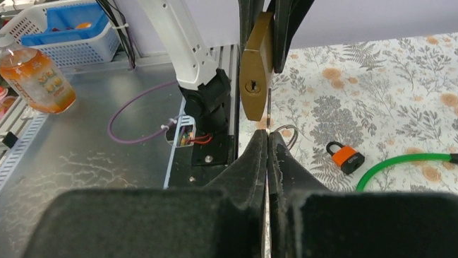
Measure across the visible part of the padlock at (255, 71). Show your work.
Real span: about 6.9 cm
Edge pixels: (251, 120), (261, 13)
Apparent span = sqrt((261 - 251)^2 + (120 - 13)^2) = 107 px
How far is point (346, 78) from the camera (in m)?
0.735
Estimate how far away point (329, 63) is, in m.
0.783
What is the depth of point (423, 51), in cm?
78.0
